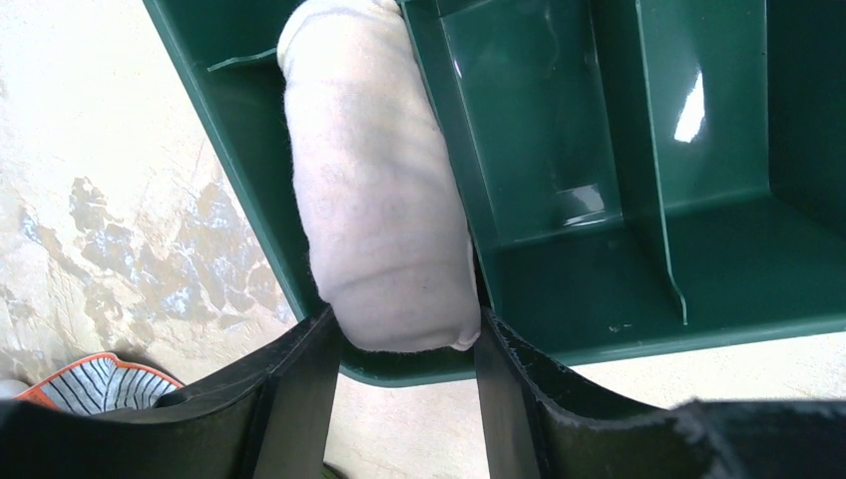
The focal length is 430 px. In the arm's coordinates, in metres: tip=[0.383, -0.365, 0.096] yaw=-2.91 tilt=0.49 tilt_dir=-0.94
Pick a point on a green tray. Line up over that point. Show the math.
Green tray: pixel (641, 117)
Where the gripper would land: (445, 231)
Offset right in the image ≈ 0.070 m
Offset up in the image ≈ 0.064 m
Image right, in the arm's axes = (cos(yaw), sin(yaw)) = (cos(-2.91), sin(-2.91)) = (-0.973, -0.230)
Image up, in the arm's axes = (-sin(yaw), cos(yaw)) = (0.230, -0.973)
Move = offset right × image right + offset up × image up = 0.070 × (-0.973, -0.230) + 0.064 × (0.230, -0.973) = (-0.053, -0.078) m
Goal = tip + move = (0.383, -0.365) + (-0.053, -0.078) = (0.330, -0.443) m
Length of the move = √((-0.053)² + (-0.078)²) = 0.094 m
Already lined up (within 0.02 m)? 0.094 ≥ 0.02, so no
